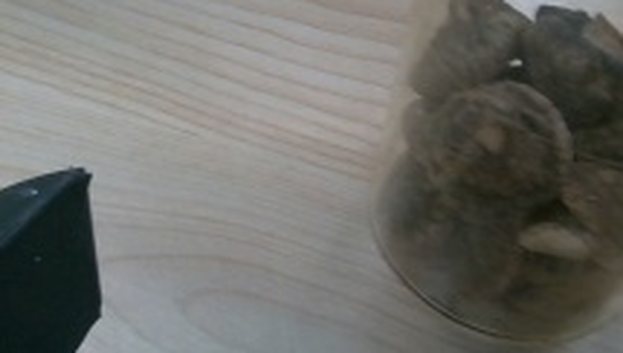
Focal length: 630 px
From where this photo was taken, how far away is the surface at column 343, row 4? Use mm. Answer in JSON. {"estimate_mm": 204}
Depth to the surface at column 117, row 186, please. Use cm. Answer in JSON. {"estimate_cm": 15.2}
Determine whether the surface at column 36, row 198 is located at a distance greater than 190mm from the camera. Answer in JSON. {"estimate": false}
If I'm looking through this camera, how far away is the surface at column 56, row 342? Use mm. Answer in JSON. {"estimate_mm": 80}
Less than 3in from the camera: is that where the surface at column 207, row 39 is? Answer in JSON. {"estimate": false}
